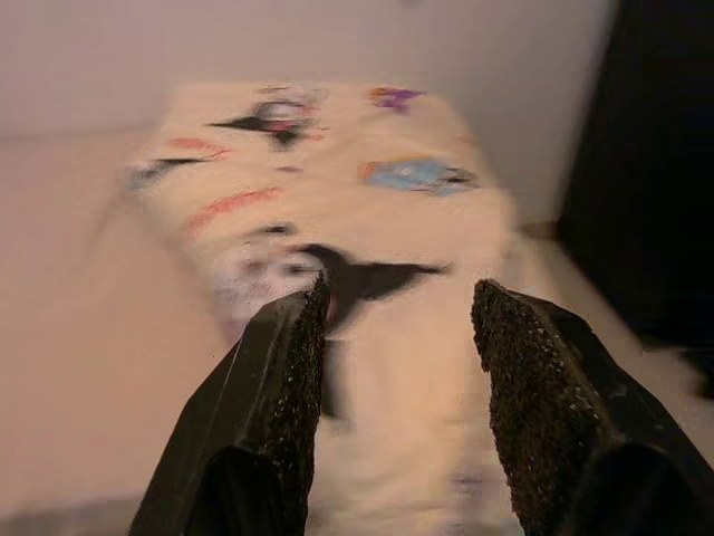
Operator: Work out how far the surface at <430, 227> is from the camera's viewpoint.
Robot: 51.4 cm
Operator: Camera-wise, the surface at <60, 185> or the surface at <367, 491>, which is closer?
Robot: the surface at <367, 491>
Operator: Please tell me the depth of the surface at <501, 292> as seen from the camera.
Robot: 9.9 cm
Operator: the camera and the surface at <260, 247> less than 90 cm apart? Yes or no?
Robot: yes
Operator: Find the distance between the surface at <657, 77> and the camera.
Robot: 89.3 cm
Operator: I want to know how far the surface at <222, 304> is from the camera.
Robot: 50.6 cm
